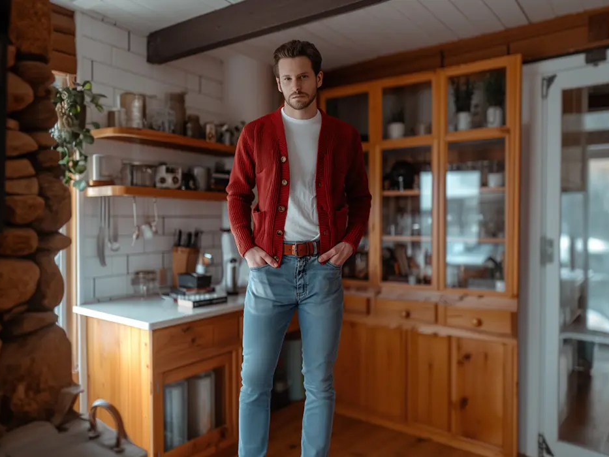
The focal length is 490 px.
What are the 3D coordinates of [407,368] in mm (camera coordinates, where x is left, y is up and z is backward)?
(-568, -771, -2691)

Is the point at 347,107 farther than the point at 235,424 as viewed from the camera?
Yes

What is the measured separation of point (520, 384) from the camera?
2.56m

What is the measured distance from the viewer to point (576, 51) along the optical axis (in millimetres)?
2366

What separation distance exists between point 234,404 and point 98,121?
5.00ft

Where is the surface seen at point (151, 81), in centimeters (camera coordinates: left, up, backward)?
(82, 79, -260)

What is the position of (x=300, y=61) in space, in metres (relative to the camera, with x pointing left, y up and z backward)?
(0.01, 0.45, -1.32)

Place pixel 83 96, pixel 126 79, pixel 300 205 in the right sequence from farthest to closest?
1. pixel 126 79
2. pixel 83 96
3. pixel 300 205

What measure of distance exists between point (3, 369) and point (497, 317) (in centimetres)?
210

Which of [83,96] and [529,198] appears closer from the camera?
[83,96]

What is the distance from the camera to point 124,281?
247 cm

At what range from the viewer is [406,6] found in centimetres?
230

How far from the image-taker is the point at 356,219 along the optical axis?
1547mm

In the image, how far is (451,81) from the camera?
8.42 feet

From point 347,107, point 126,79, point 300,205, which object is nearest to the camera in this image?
point 300,205

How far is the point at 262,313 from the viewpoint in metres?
1.42

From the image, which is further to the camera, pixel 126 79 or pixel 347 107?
pixel 347 107

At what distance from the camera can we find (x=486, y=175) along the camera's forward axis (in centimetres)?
252

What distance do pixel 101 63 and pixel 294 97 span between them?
1456 mm

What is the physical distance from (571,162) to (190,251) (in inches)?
78.8

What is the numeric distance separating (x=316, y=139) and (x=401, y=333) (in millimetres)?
1591

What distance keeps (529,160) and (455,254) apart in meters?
0.61

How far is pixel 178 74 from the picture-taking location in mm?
2761
